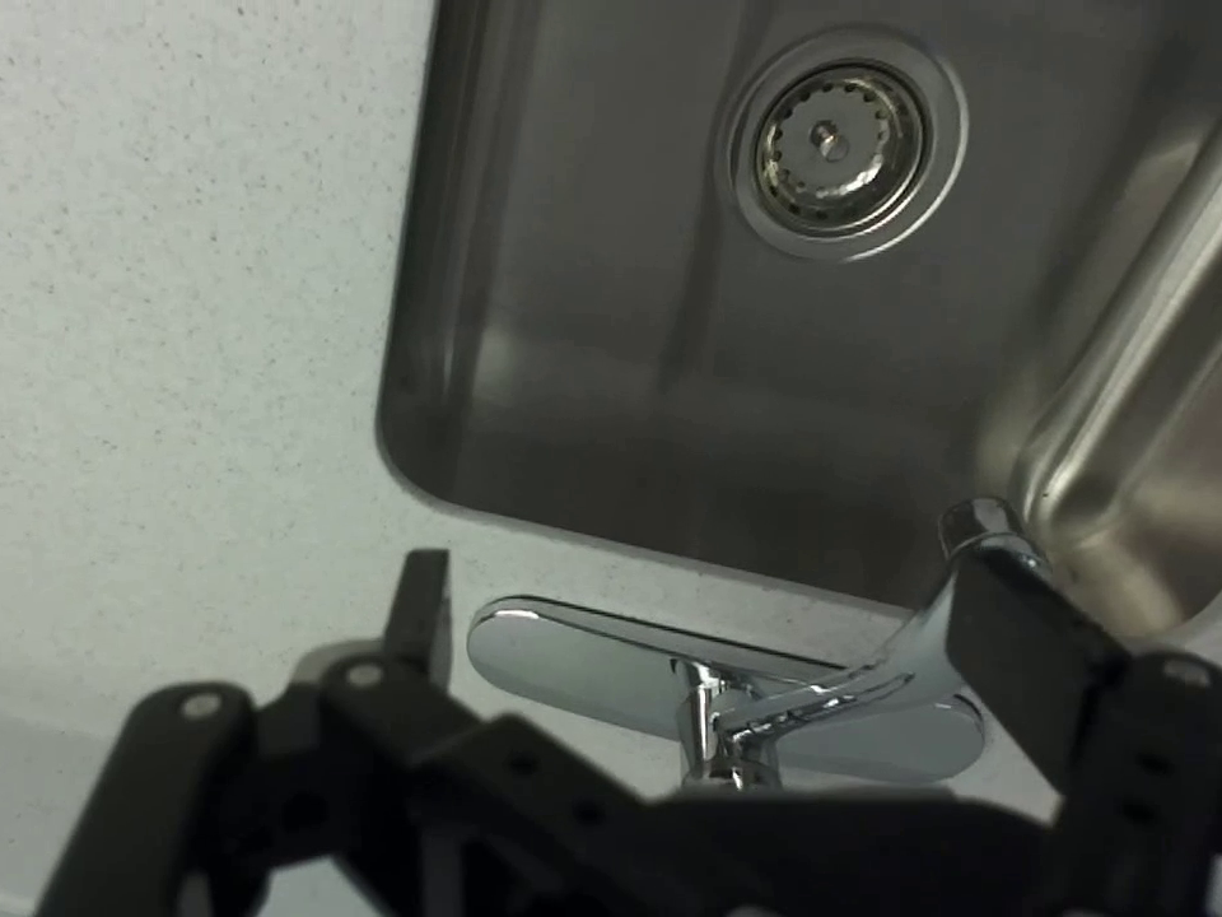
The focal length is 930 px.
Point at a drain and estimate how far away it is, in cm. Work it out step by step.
Pixel: (849, 125)
Edges: (767, 66), (922, 221)
Span in pixels = sqrt((922 - 767)**2 + (221 - 66)**2) = 219 px
Physical span ~ 11.5 cm
Depth = focal length * physical span / span in pixels = 930 * 11.5 / 219 = 48.8 cm
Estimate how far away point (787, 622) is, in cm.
43.7
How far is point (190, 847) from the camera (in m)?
0.087
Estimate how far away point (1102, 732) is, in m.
0.096
